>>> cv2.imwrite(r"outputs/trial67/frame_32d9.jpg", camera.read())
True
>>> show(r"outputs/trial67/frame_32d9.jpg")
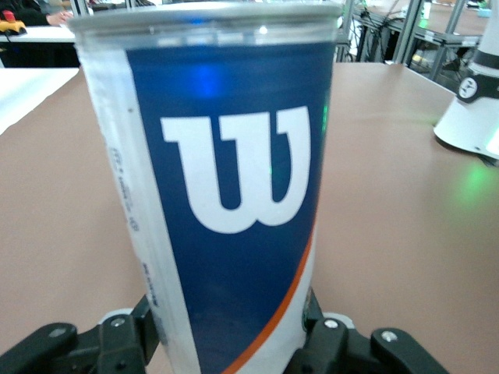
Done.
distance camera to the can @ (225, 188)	77 mm.
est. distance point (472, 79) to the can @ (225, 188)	671 mm.
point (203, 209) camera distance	79 mm.
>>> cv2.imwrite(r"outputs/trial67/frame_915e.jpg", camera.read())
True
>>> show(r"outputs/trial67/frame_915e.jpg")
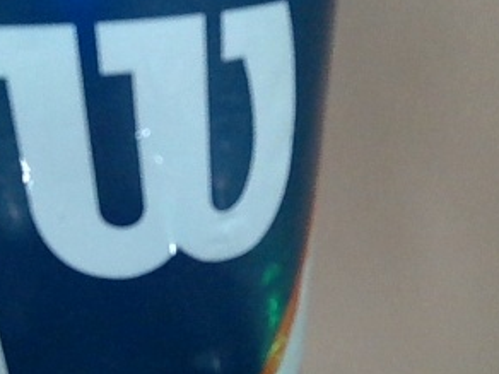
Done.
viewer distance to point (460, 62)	322 mm.
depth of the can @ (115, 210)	78 mm.
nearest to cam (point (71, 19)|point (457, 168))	Point (71, 19).
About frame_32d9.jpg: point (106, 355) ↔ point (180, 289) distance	28 mm.
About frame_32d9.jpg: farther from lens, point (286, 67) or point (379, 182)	Point (379, 182).
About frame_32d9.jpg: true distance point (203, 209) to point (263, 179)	18 mm.
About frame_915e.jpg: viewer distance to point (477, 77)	324 mm.
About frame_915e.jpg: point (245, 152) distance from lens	81 mm.
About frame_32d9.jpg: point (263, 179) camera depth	78 mm.
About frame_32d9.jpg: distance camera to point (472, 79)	559 mm.
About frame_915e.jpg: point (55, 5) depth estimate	67 mm.
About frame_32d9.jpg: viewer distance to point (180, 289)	93 mm.
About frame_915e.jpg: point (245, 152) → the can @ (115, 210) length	17 mm.
